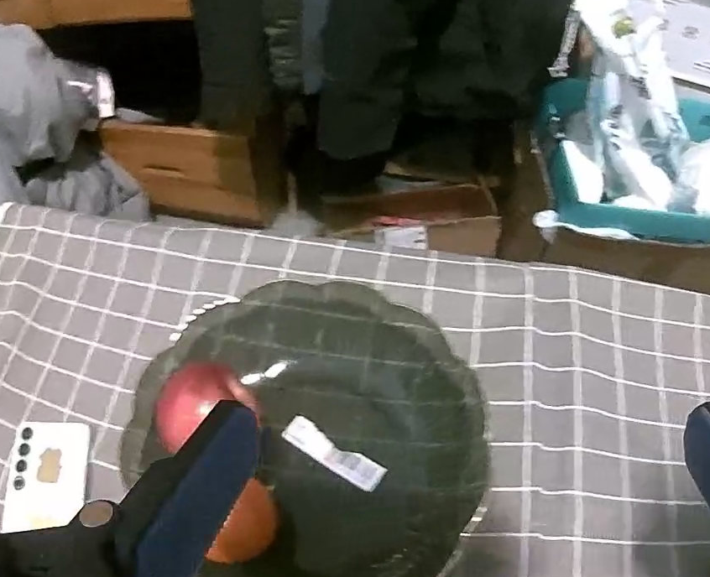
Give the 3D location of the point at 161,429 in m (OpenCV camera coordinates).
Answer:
(-0.129, 0.091, 0.310)

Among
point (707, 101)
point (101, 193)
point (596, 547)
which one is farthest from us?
point (101, 193)

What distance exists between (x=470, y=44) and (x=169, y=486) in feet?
2.127

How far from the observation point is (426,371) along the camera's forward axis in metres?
0.353

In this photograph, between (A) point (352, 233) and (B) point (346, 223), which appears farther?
(B) point (346, 223)

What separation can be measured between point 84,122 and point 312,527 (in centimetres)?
77.1

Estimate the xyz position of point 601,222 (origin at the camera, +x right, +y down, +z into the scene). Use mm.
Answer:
(275, -73, 529)

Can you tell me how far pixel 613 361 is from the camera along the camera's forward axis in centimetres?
36.7

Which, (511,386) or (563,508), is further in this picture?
(511,386)

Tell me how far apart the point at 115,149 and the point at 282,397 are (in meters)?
0.740

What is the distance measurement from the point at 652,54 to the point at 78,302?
0.747m

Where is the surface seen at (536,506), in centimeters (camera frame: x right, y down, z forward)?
(10.9, 14.2, 29.4)

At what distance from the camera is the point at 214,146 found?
32.93 inches

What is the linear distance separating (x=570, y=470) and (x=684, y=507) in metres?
0.101

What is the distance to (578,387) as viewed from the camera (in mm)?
347

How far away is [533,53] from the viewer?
556 mm

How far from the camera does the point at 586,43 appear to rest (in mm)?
683

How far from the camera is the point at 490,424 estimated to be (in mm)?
340

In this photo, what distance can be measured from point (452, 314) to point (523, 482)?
148mm

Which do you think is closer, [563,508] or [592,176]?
[563,508]

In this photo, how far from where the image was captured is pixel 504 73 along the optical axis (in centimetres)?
58.9

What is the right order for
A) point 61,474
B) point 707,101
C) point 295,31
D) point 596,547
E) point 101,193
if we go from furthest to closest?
1. point 101,193
2. point 707,101
3. point 295,31
4. point 61,474
5. point 596,547

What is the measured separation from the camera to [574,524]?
0.285 m
